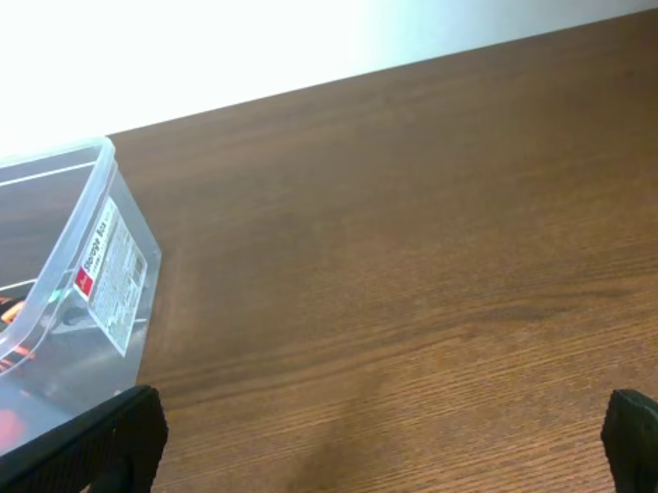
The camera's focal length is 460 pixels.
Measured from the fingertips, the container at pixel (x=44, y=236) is 39.3cm away.
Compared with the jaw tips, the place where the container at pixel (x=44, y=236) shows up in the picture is higher.
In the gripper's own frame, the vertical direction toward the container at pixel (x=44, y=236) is down.
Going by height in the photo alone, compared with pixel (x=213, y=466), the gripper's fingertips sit higher.
